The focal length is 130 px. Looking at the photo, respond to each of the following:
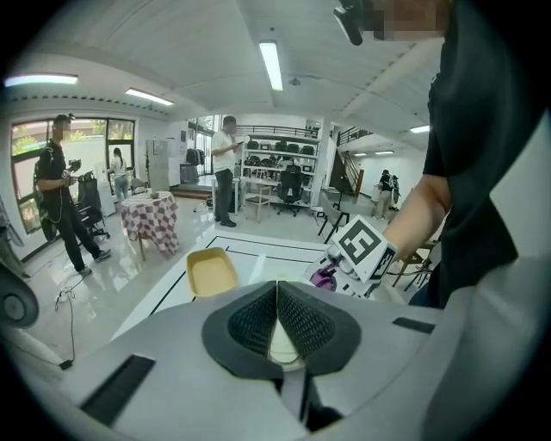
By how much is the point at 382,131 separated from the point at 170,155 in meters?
7.427

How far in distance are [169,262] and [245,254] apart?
5.086ft

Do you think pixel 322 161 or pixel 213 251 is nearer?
pixel 213 251

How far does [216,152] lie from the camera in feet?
5.691

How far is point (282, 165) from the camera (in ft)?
11.173

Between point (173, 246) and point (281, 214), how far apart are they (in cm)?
244.0

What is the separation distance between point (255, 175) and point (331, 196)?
7.500ft

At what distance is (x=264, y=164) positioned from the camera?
3508mm

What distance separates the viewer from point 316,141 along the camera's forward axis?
130.01 inches

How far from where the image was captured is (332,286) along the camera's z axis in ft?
0.693

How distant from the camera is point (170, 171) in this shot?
12.856 feet

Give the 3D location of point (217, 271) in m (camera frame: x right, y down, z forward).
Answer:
(-0.177, 0.155, 0.355)

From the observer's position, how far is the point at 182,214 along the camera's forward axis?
259.1 centimetres

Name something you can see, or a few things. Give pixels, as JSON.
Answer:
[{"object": "cream lid", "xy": [284, 343]}]

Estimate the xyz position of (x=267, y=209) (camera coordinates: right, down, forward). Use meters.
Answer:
(-0.247, -0.252, 3.294)

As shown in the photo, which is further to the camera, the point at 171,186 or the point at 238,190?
the point at 171,186

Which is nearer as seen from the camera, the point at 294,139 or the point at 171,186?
the point at 294,139

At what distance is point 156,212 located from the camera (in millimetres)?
1101
